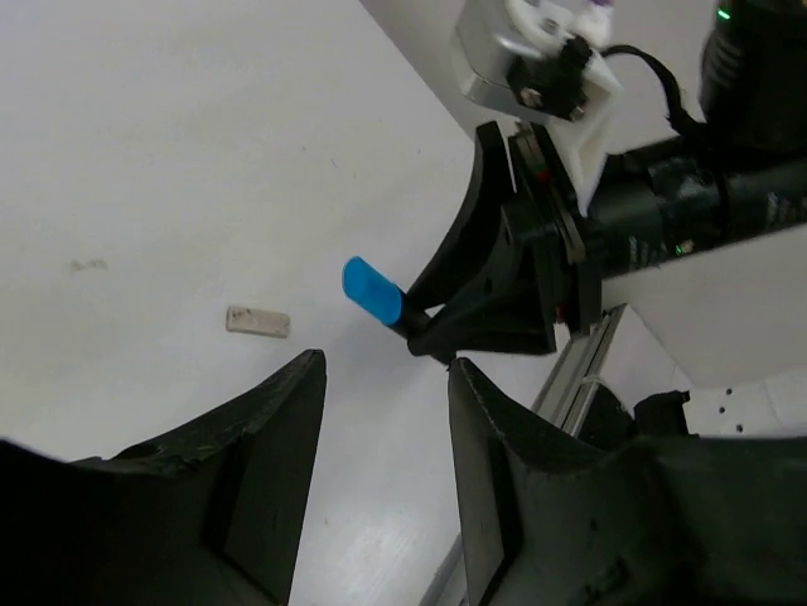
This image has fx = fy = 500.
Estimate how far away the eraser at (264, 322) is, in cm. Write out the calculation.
Real size ≈ 5.5 cm
Endpoints: (226, 318), (290, 326)
Size in the image = √((290 − 226)² + (326 − 318)²) = 64 px
Depth = focal length × real size ÷ size in the image = 500 × 5.5 ÷ 64 = 43.0 cm
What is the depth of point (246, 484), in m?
0.080
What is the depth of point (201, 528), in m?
0.063
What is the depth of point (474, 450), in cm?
9.0
